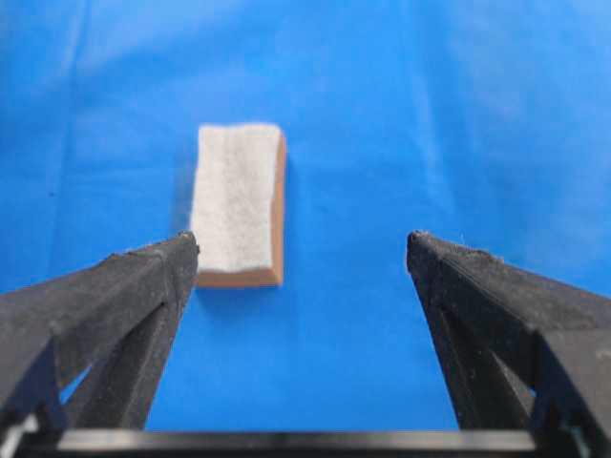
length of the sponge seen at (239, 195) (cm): 11.1
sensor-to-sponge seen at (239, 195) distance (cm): 39.2
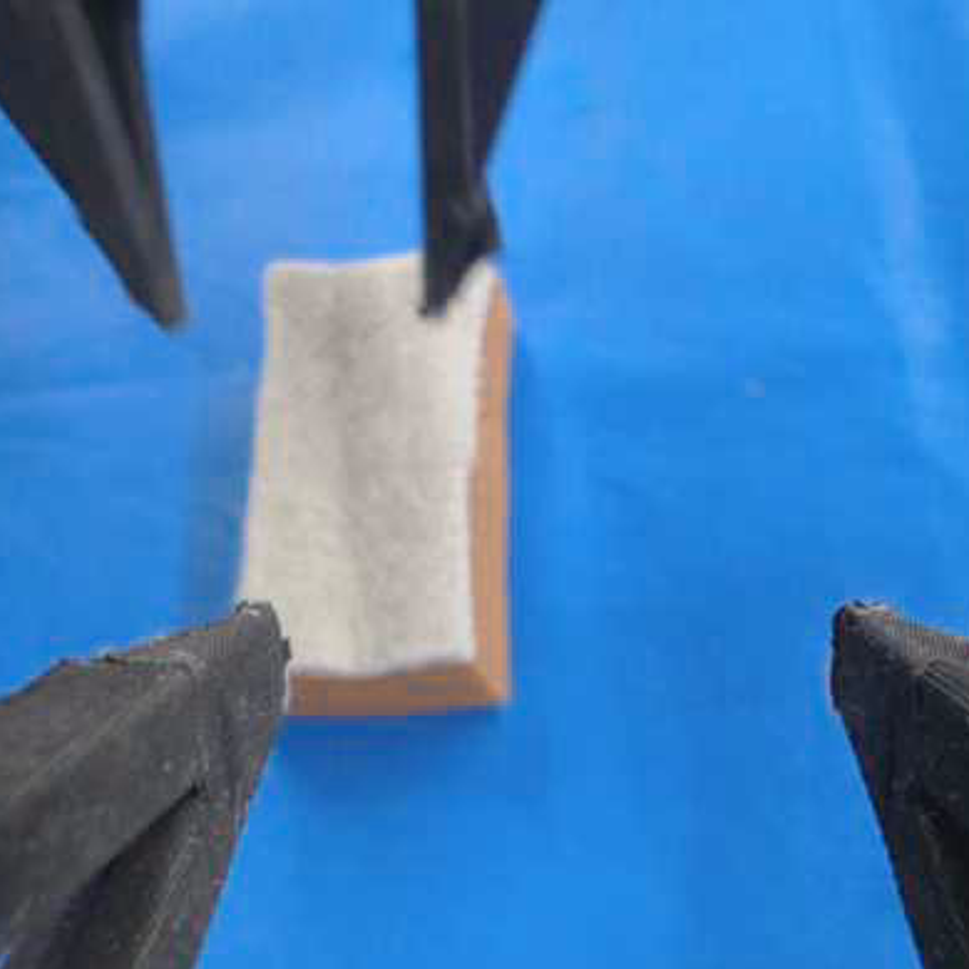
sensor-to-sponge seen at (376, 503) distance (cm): 35.5
